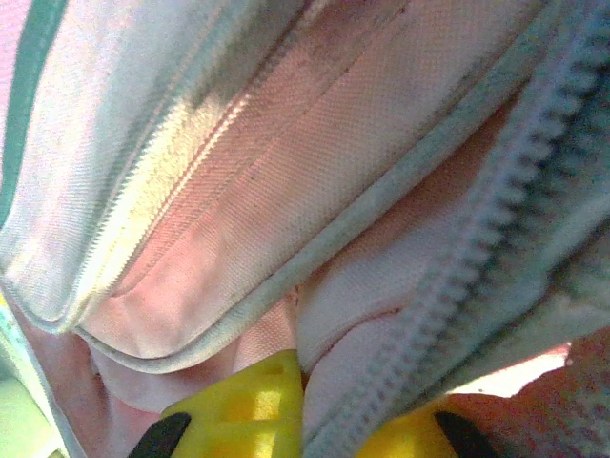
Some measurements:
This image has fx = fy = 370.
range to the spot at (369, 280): 71 millimeters
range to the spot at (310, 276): 86 millimeters
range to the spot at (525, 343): 57 millimeters
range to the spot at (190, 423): 61 millimeters
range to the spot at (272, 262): 90 millimeters
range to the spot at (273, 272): 90 millimeters
